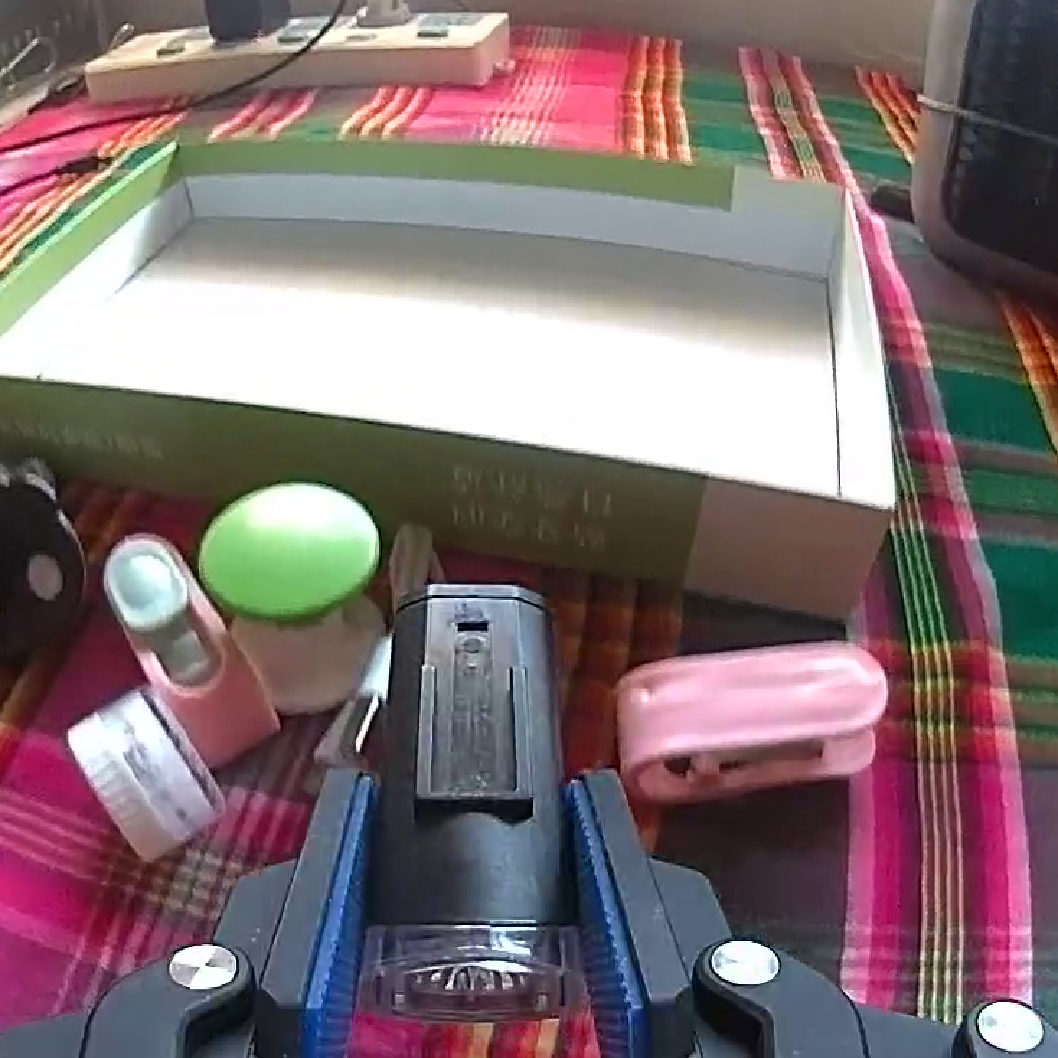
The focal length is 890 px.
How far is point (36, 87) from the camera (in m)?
0.51
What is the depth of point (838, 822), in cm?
14.8
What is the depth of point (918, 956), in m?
0.13
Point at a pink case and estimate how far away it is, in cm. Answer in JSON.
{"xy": [758, 715], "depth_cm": 13.9}
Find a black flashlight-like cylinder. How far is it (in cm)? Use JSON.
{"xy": [470, 871], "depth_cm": 10.2}
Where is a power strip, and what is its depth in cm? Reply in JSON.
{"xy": [454, 45], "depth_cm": 39.9}
